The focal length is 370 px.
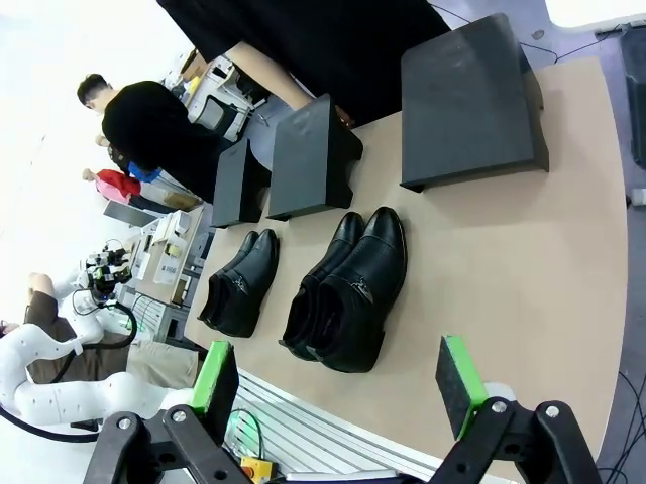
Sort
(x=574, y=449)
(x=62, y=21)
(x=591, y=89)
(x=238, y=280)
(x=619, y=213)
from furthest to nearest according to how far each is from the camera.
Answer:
(x=62, y=21), (x=238, y=280), (x=591, y=89), (x=619, y=213), (x=574, y=449)

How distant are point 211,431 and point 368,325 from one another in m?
0.425

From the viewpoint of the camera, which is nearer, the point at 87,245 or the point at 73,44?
the point at 73,44

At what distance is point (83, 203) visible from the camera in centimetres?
452.7

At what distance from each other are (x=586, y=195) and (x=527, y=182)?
9.2cm

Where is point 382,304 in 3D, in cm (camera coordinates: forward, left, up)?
(52.8, -8.5, -8.0)

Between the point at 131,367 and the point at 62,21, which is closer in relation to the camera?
the point at 131,367

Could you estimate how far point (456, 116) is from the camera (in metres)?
0.469

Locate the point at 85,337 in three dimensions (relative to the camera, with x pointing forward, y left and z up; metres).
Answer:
(0.966, 0.761, -0.280)

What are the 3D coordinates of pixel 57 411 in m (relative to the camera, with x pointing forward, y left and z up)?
(0.660, 0.656, -0.399)

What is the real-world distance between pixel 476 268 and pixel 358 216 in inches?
9.89

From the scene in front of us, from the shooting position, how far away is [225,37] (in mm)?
727

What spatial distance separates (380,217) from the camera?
1.929 feet

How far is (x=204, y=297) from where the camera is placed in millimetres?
1138

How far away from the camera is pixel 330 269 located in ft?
1.946

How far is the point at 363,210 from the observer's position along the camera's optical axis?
2.265 ft

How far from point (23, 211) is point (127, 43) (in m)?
2.725

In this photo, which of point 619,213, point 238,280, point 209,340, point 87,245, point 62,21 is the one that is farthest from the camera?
point 87,245

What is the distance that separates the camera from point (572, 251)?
1.180ft

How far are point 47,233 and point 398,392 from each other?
214.53 inches

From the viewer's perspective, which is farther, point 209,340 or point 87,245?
point 87,245

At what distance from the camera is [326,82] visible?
2.741 ft

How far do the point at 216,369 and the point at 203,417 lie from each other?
0.85 inches
